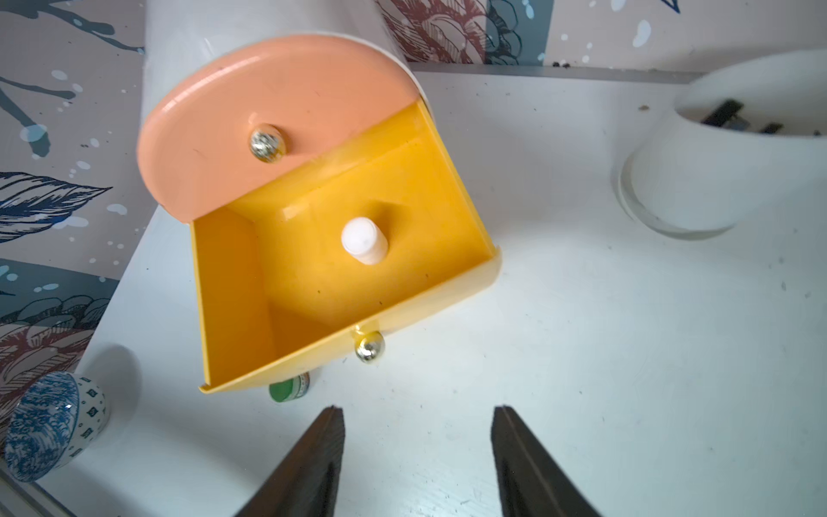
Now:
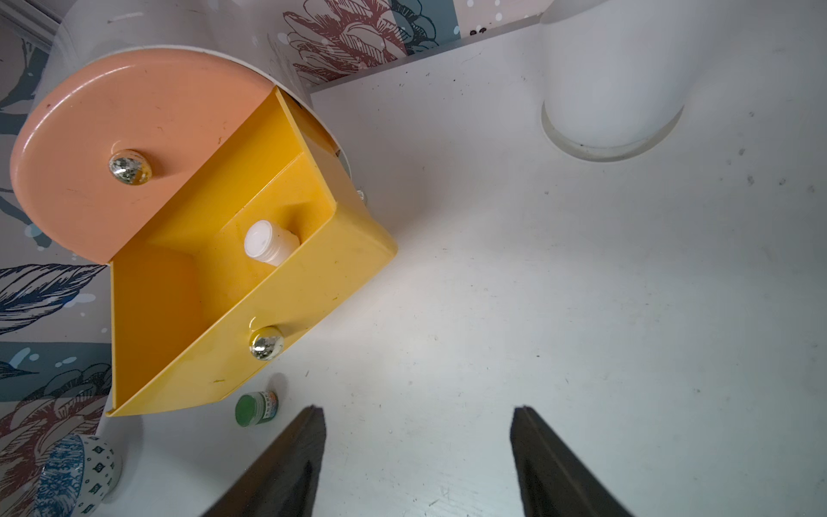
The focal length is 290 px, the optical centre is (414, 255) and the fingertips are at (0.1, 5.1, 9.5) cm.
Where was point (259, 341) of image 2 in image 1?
[367, 345]
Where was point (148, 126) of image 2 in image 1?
[300, 107]
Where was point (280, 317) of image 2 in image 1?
[384, 324]
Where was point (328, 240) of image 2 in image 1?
[473, 277]
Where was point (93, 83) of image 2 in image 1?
[273, 58]
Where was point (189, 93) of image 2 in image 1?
[350, 86]
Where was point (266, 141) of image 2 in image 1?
[379, 136]
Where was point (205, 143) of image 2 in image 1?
[338, 132]
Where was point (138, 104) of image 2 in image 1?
[301, 85]
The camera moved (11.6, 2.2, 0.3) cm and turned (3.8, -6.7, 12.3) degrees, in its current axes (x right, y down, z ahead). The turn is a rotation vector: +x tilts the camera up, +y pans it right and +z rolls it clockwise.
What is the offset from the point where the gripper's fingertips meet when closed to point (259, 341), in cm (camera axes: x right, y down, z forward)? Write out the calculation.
Match in image 1: (367, 345)
Lens distortion: small
Corrected for the turn = (367, 345) rotated by (-3.8, 6.7, -12.3) degrees = (423, 370)
Parallax in x = 423 - 259 = 164 px
Pixels from centre = 423 - 414 = 9 px
Depth = (focal length * move right - pixels from centre * move ahead) / parallax = (290 * 11.6 - 9 * 0.3) / 164 = (3364 - 2.7) / 164 = 3361.3 / 164 = 20.5 cm
Right of the camera ≈ -11.0 cm
Down from the camera ≈ 5.7 cm
From the fingertips = (right, down, depth) - fingertips = (-11.0, 5.7, 20.5) - (0.1, 5.1, 9.5) = (-11.1, 0.6, 11.0) cm
If I closed now, would that point be between the fingertips? no
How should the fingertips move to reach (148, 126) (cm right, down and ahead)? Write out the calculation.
Match in image 1: (300, 107)
Lens distortion: small
Corrected for the turn = (300, 107) rotated by (-3.8, 6.7, -12.3) degrees = (315, 158)
Parallax in x = 315 - 148 = 167 px
Pixels from centre = 315 - 414 = -99 px
Depth = (focal length * move right - pixels from centre * move ahead) / parallax = (290 * 11.6 - (-99) * 0.3) / 167 = (3364 - (-29.7)) / 167 = 3393.7 / 167 = 20.3 cm
Right of the camera ≈ -18.7 cm
Down from the camera ≈ -8.5 cm
From the fingertips = (right, down, depth) - fingertips = (-18.7, -8.5, 20.3) - (0.1, 5.1, 9.5) = (-18.8, -13.6, 10.8) cm
If I closed now, would that point be between the fingertips? no
